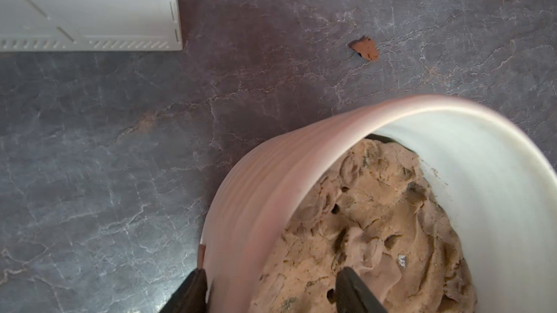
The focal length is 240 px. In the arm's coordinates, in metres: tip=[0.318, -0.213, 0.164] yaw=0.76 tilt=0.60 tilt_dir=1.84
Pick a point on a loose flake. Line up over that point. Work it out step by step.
Loose flake: at (364, 48)
Going straight down, the gripper lands at: (225, 207)
Gap right in the picture ≈ 0.168 m
Gap up in the picture ≈ 0.173 m
Picture right, in the arm's axes = (cos(yaw), sin(yaw)) = (cos(0.76), sin(0.76)) = (0.725, 0.689)
Picture up, in the arm's axes = (-sin(yaw), cos(yaw)) = (-0.689, 0.725)
Move = gap right × picture right + gap up × picture up = 0.168 × (0.725, 0.689) + 0.173 × (-0.689, 0.725) = (0.003, 0.241) m
Target = tip + move = (0.318, -0.213) + (0.003, 0.241) = (0.321, 0.028) m
Length of the move = √(0.003² + 0.241²) = 0.241 m
Lined up before moving (within 0.02 m)? 0.241 ≥ 0.02, so no
